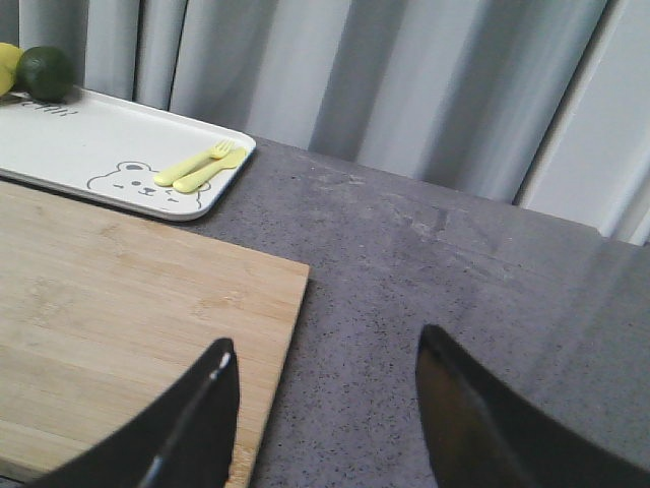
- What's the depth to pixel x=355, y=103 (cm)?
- About 74.3 centimetres from the camera.
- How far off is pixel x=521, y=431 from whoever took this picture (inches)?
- Roughly 2.8 inches.
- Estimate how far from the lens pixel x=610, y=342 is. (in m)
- That's 0.487 metres.
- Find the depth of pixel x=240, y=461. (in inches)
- 10.6 inches, roughly.
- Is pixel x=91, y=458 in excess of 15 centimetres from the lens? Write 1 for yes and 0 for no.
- 0
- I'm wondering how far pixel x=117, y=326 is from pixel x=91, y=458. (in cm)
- Just about 28.5 centimetres.
